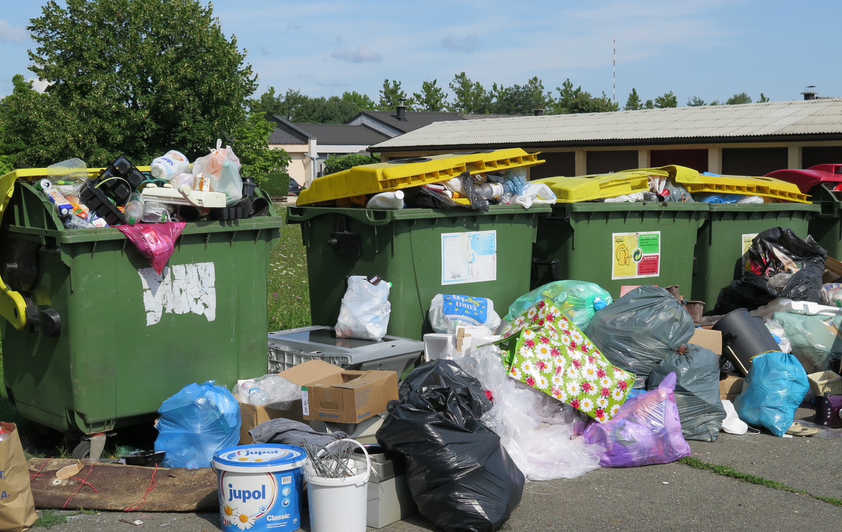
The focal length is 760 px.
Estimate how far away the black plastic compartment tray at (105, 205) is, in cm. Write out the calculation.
Edges: (86, 183), (128, 223)
Real size ≈ 30.5 cm
Size in the image = sqrt((128 - 86)^2 + (223 - 183)^2) = 58 px
Depth = focal length * real size / size in the image = 760 * 30.5 / 58 = 399.7 cm
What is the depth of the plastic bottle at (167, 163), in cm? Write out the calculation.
Edges: (152, 175), (185, 155)
Real size ≈ 21.8 cm
Size in the image = sqrt((185 - 152)^2 + (175 - 155)^2) = 39 px
Depth = focal length * real size / size in the image = 760 * 21.8 / 39 = 424.8 cm
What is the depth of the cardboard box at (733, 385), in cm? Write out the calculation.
Edges: (731, 372), (731, 402)
Real size ≈ 19.4 cm
Size in the image = 402 - 372 = 30 px
Depth = focal length * real size / size in the image = 760 * 19.4 / 30 = 491.5 cm
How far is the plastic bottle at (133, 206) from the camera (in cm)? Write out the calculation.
Edges: (136, 192), (132, 224)
Real size ≈ 17.4 cm
Size in the image = sqrt((136 - 132)^2 + (224 - 192)^2) = 32 px
Depth = focal length * real size / size in the image = 760 * 17.4 / 32 = 413.2 cm
